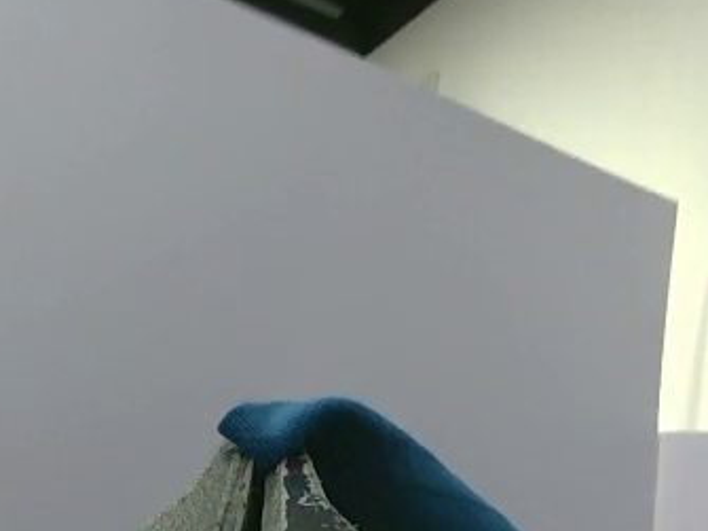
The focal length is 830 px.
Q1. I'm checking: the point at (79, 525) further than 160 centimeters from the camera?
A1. no

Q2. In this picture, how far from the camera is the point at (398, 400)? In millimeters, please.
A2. roughly 874 millimeters

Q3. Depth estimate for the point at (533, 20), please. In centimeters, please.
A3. roughly 178.2 centimeters

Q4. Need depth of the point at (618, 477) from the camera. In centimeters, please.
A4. roughly 105.7 centimeters

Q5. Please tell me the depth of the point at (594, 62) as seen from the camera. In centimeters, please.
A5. roughly 158.1 centimeters

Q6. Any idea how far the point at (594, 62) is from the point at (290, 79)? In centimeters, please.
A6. roughly 90.5 centimeters

